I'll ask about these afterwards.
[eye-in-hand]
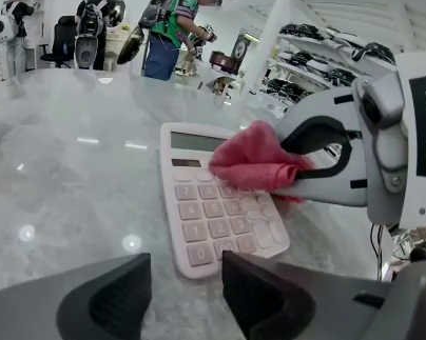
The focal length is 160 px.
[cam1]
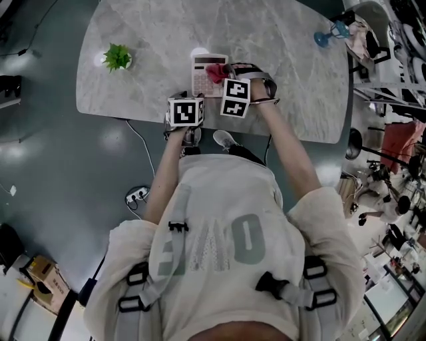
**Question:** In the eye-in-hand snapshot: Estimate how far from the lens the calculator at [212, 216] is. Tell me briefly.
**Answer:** Looks like 128mm.

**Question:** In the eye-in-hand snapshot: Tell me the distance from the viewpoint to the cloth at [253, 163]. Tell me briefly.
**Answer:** I'd estimate 141mm.

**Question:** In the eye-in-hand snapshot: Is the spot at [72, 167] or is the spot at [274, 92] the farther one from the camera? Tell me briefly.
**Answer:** The spot at [274, 92] is the more distant one.

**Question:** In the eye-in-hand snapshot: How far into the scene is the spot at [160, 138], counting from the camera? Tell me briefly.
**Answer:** I'd say 154mm.

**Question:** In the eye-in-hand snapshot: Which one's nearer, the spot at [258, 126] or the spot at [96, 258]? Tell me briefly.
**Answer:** That would be the spot at [96, 258].

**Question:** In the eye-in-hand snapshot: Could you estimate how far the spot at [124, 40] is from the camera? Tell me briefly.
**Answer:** Roughly 2055mm from the viewpoint.

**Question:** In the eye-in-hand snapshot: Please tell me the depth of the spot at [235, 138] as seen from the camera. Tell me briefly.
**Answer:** About 145mm from the camera.

